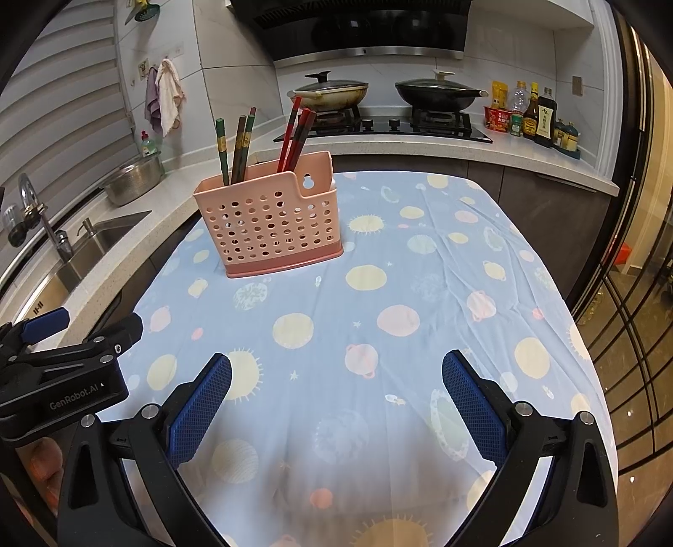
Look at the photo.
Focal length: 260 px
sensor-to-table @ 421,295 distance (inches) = 12.3
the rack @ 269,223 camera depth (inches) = 12.8
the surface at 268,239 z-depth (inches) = 13.4
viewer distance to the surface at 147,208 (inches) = 21.7
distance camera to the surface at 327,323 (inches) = 11.8
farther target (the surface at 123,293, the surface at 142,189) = surface at 142,189
